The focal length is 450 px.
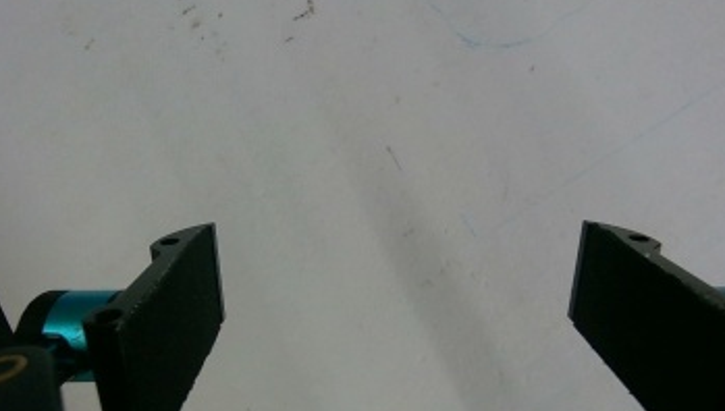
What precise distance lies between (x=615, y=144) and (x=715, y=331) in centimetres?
18.9

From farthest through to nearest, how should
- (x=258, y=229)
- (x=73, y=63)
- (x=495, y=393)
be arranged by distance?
1. (x=73, y=63)
2. (x=258, y=229)
3. (x=495, y=393)

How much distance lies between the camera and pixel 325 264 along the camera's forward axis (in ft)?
0.779

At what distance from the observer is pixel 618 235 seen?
90 mm

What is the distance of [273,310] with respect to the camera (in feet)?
0.778

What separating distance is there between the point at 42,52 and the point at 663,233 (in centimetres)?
36.1

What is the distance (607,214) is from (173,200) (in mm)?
229

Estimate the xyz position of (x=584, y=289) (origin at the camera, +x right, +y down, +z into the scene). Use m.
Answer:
(0.050, 0.019, 0.103)

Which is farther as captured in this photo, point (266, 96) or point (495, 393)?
point (266, 96)

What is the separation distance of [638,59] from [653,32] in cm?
1.6

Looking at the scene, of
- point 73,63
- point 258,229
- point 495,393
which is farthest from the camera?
point 73,63

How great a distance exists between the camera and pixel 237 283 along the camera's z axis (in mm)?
241

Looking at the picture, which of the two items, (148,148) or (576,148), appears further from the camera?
(148,148)

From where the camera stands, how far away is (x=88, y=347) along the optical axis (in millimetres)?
61

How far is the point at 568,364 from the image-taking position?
220mm

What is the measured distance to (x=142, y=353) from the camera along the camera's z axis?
0.067 metres

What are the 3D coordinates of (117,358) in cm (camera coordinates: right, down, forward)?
(-3.5, 2.2, 6.2)

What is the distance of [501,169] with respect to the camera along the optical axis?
235 millimetres

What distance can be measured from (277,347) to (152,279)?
17.2cm

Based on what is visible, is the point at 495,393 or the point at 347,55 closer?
the point at 495,393

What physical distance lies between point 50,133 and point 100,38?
0.211 feet

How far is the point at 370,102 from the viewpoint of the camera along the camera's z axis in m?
0.246

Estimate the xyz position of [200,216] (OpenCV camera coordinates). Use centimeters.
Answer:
(-9.0, 0.6, 24.7)
